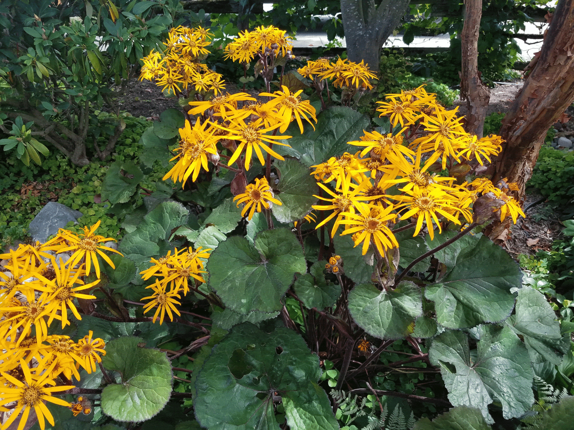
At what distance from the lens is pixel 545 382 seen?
1427 mm

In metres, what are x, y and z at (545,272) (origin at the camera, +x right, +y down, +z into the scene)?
(1.62, 0.36, 2.28)

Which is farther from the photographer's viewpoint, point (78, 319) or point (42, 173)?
point (42, 173)

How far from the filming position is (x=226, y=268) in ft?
3.94

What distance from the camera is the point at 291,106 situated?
127cm

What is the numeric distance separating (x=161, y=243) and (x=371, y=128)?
4.62 ft

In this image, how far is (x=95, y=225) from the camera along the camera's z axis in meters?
1.29

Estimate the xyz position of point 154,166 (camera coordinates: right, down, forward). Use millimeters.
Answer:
(-1201, -445, 3309)

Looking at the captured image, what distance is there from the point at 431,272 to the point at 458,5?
4454 millimetres

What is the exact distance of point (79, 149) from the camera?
129 inches

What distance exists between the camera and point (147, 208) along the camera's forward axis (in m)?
2.24

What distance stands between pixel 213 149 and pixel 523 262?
2.25 metres

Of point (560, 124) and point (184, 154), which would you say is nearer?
point (184, 154)

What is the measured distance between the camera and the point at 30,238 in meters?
2.83

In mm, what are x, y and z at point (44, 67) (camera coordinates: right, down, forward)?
(-1626, -990, 2445)

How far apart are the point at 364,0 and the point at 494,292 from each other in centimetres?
363

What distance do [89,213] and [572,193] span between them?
12.5ft

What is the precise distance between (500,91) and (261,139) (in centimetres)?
489

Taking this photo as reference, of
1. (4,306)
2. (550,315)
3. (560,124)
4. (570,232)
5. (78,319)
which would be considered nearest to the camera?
(4,306)

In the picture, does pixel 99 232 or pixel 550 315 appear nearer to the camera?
pixel 550 315

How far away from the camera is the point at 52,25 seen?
2.50m

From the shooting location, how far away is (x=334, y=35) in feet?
15.5

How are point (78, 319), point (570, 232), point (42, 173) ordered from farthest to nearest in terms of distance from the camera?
point (42, 173), point (570, 232), point (78, 319)
